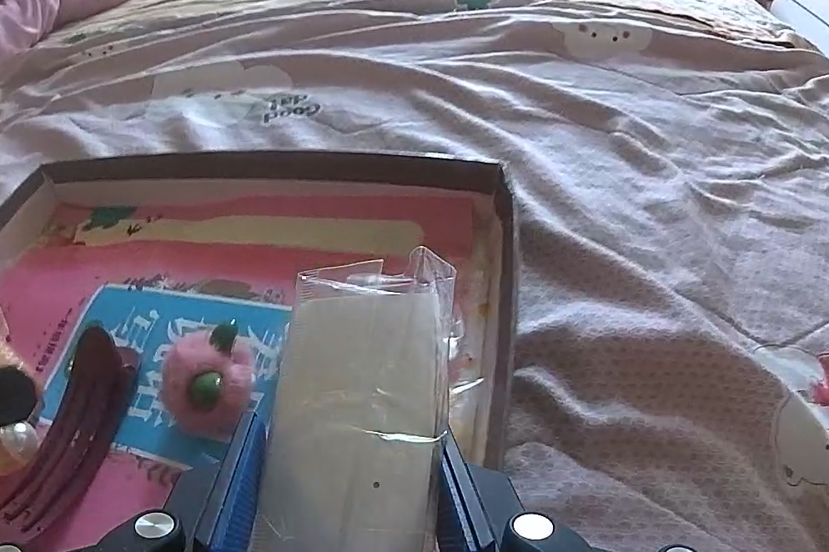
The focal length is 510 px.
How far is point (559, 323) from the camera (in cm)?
19.3
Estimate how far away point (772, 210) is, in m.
0.225
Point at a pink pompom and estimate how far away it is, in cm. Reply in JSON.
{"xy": [196, 358], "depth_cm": 17.7}
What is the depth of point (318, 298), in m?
0.127
